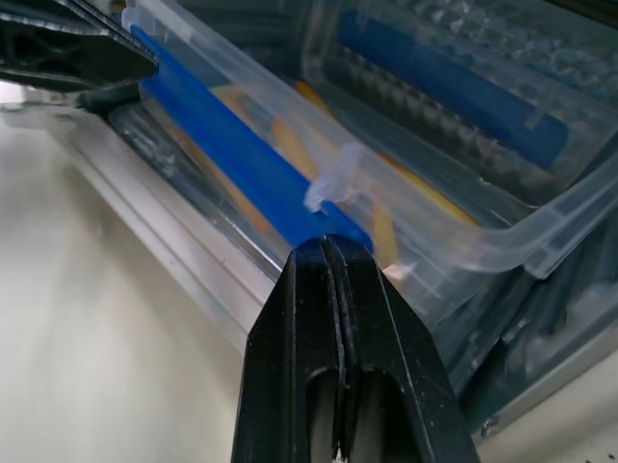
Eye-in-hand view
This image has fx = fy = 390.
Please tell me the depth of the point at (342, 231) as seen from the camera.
0.108 m

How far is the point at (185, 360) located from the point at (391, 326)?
0.134 m

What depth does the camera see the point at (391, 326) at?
0.064 m

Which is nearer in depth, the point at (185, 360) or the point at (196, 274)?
the point at (196, 274)

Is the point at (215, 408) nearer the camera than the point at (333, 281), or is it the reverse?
the point at (333, 281)

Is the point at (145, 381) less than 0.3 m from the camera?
yes

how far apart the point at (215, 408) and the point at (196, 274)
0.060 m

